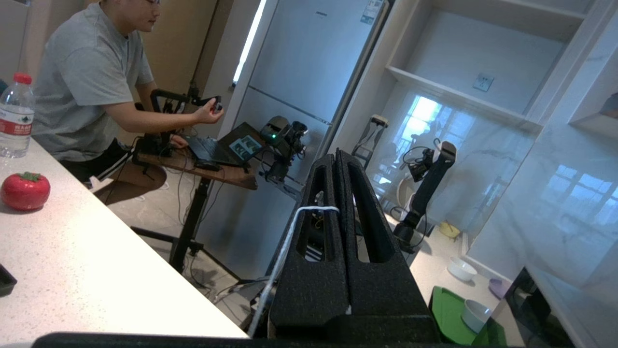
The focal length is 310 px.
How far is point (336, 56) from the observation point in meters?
1.603

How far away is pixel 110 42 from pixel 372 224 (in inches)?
54.31

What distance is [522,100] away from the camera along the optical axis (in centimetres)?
171.5

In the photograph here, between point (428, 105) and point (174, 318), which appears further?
point (428, 105)

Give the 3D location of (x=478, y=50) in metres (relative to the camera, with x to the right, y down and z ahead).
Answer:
(0.982, -0.713, 1.811)

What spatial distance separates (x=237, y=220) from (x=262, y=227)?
190mm

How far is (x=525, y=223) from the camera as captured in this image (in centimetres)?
130.5

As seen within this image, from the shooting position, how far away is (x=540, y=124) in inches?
55.71

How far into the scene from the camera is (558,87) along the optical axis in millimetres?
1446

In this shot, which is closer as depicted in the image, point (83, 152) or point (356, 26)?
point (83, 152)

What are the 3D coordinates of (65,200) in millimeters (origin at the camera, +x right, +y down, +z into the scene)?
(-561, 62, 709)

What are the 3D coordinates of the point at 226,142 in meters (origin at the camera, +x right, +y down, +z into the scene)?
(-0.463, -0.171, 1.724)

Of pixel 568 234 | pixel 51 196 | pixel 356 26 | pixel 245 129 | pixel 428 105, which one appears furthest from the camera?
pixel 428 105

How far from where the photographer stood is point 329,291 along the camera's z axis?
71mm

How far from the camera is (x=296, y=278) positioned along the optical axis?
7.5 centimetres

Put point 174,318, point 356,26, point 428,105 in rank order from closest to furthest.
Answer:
point 174,318, point 356,26, point 428,105

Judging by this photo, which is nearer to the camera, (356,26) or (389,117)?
(356,26)

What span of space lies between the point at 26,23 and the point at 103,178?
4.141ft

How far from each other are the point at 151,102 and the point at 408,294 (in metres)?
1.597

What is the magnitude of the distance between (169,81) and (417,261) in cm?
269.8

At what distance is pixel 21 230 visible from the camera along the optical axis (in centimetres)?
58.0

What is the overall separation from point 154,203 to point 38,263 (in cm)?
199.0

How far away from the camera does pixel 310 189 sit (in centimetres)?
11.1
